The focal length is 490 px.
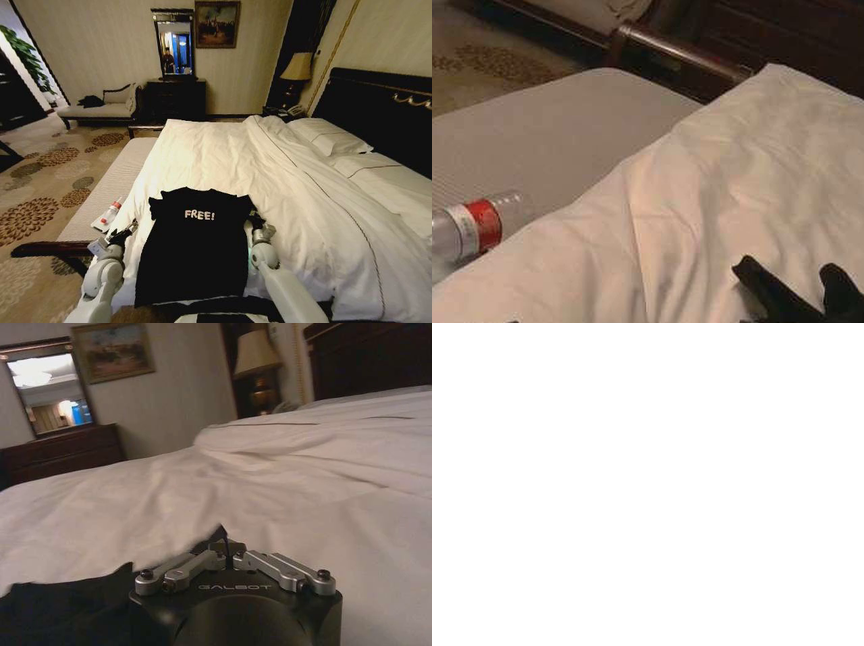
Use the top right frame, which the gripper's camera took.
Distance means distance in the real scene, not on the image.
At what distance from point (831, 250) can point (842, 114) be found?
0.737 m

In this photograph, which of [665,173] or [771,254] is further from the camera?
[665,173]

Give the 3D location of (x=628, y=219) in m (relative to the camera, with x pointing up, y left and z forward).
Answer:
(-0.052, 0.018, 0.436)

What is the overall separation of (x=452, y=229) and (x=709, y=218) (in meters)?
0.285

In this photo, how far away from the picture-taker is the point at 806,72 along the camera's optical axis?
110.96 inches

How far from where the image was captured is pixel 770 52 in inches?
112.24

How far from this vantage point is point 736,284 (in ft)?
1.380

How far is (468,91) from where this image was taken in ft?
7.164

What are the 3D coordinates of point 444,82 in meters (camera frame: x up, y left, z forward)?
(0.355, 0.915, 2.170)

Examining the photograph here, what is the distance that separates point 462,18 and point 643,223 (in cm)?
306.3

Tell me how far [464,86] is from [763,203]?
6.425 ft

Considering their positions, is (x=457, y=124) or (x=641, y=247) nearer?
(x=641, y=247)

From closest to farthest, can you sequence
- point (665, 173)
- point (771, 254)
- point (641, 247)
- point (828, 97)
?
point (641, 247)
point (771, 254)
point (665, 173)
point (828, 97)

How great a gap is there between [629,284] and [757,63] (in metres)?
2.697

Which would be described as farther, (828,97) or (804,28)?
(804,28)

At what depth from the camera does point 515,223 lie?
0.592m

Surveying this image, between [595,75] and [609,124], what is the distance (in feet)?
1.161

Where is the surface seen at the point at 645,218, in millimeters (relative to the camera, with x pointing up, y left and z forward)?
(-54, 3, 465)

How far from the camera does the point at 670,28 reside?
3006mm

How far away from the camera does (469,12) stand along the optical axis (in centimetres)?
331.0

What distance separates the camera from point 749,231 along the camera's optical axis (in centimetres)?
50.5

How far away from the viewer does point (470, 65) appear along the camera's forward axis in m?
2.463

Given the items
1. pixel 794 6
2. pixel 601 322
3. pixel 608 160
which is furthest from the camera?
pixel 794 6
